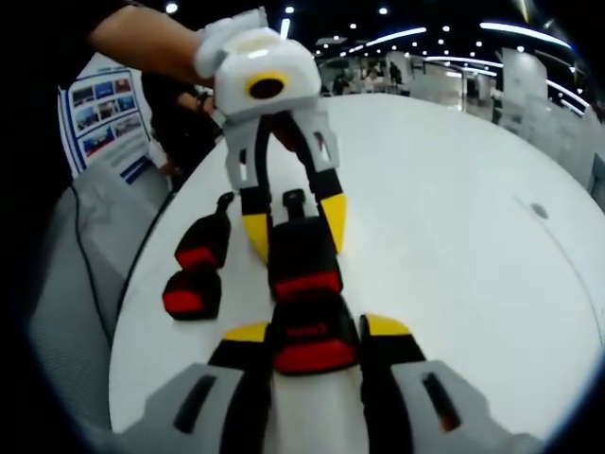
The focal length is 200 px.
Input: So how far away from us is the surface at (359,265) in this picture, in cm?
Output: 16.1 cm
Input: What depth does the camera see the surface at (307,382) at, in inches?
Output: 3.9 in
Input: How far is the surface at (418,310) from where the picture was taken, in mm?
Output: 120 mm
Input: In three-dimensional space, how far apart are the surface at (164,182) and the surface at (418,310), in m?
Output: 2.052 m
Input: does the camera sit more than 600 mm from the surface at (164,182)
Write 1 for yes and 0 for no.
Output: 1
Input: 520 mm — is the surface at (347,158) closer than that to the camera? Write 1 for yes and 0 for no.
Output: 1
